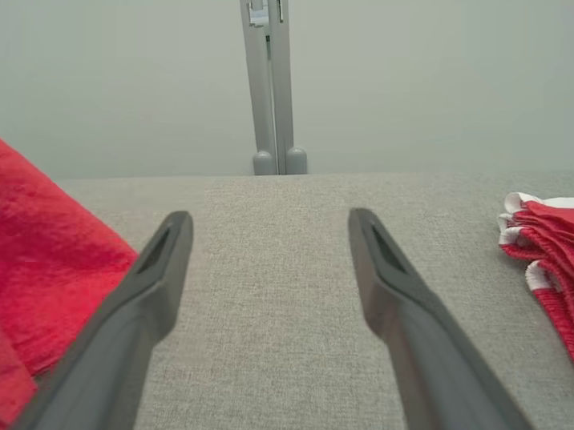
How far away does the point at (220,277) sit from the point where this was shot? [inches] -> ~10.9 in
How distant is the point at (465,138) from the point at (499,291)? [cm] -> ~45.2 cm
